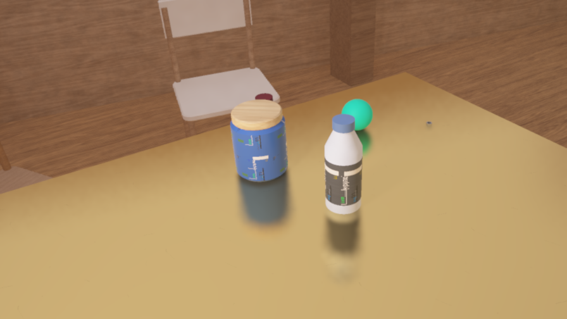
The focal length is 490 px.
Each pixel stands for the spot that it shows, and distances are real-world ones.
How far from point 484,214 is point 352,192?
18.6 centimetres

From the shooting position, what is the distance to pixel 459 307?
54.8 cm

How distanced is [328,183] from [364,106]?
235 mm

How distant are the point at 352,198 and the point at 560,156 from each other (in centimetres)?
37.0

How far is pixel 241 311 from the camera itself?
56.3cm

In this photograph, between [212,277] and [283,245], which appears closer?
[212,277]

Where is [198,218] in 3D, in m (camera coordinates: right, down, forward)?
(-0.124, 0.086, 0.710)

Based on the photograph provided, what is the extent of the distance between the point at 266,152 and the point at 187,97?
1.564 metres

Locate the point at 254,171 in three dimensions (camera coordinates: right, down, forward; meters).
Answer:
(-0.046, 0.018, 0.762)

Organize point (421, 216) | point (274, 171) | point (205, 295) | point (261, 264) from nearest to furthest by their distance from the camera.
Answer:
point (205, 295)
point (261, 264)
point (421, 216)
point (274, 171)

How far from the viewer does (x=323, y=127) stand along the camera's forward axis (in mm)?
915

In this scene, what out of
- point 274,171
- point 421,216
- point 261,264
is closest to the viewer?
point 261,264

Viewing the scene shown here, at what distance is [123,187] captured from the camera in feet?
2.589

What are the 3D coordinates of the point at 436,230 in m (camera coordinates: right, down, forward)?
(0.206, 0.096, 0.657)

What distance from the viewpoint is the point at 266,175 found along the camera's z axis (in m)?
0.766

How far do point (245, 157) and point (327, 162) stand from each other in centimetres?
14.7

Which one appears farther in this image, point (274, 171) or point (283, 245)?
point (274, 171)

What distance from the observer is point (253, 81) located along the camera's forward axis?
2.333 meters

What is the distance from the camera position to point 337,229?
672mm

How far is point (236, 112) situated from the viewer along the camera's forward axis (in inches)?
29.51

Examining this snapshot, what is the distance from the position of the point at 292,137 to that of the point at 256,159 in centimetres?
15.8

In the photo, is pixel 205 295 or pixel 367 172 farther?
pixel 367 172

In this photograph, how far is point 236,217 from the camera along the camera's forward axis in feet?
2.320
